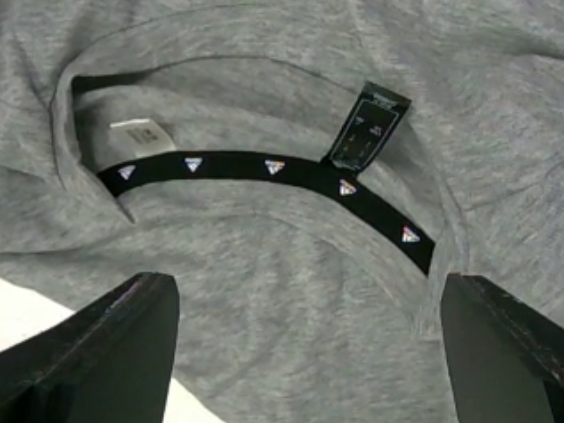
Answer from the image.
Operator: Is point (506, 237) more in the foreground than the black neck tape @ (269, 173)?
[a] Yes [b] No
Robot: [a]
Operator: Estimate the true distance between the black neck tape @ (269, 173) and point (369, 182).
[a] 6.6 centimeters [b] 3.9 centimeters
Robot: [b]
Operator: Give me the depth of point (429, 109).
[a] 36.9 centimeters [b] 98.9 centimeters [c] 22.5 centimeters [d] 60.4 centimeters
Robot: [c]
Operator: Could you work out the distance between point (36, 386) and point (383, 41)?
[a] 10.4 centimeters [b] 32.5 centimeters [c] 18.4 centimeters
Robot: [c]
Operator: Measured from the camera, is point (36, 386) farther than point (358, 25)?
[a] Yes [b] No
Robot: [b]
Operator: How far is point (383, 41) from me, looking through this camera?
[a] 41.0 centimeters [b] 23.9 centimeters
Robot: [b]
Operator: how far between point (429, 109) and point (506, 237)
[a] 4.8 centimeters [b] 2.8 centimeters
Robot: [a]
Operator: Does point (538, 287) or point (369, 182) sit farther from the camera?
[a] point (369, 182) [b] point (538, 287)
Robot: [a]
